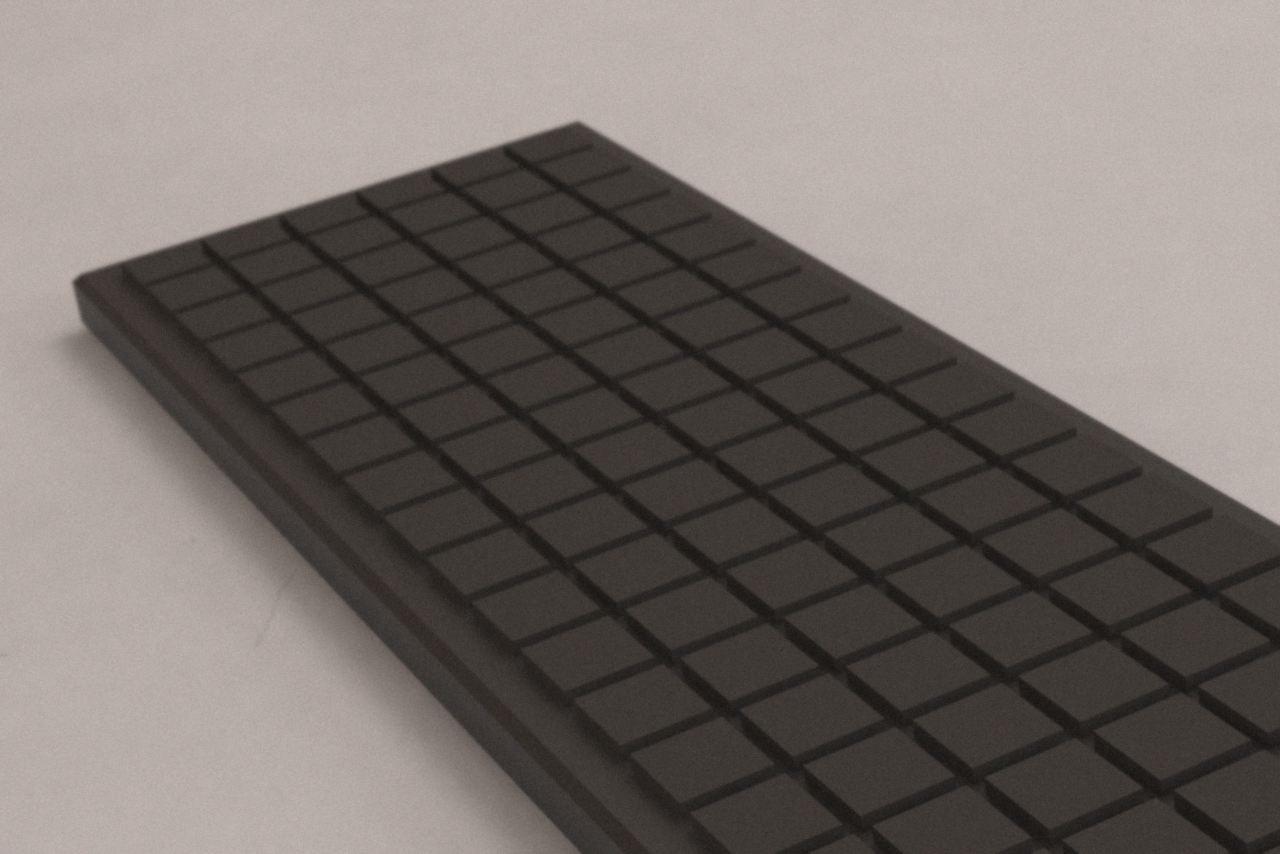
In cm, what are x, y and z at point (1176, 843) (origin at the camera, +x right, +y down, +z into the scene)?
(7.3, 5.7, 37.6)

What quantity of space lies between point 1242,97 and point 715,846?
0.330 meters

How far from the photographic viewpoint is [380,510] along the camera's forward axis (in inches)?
19.41

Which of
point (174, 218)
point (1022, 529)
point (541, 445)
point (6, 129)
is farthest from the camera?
point (6, 129)

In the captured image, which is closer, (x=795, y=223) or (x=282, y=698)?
(x=282, y=698)

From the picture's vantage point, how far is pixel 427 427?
520mm

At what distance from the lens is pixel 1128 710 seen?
1.341 feet

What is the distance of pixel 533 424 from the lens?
519 millimetres

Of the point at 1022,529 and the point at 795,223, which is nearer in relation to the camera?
the point at 1022,529

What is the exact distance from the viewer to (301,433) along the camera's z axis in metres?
0.525

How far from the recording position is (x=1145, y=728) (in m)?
0.401

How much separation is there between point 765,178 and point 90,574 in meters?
0.207

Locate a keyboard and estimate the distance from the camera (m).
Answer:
(719,521), 0.473 m

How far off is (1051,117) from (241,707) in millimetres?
283

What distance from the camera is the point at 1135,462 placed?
0.472m

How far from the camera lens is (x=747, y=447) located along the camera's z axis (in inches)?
19.52

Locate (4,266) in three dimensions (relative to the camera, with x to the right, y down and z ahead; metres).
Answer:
(-0.153, -0.039, 0.667)

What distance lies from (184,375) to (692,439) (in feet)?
0.392
